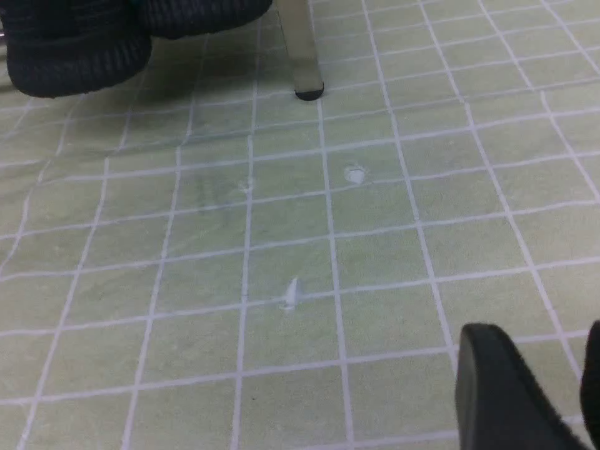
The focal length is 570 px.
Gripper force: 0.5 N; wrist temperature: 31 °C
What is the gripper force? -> 0.5 N
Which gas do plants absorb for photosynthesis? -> Carbon dioxide
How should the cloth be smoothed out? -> Pull its edges gently outward so the wrinkles flatten.
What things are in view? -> Green gridded cloth, black ribbed objects, beige post with a dark tip
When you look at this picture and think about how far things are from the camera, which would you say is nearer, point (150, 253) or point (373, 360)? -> point (373, 360)
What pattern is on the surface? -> A grid of white lines
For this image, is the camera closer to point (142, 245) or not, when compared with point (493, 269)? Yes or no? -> no
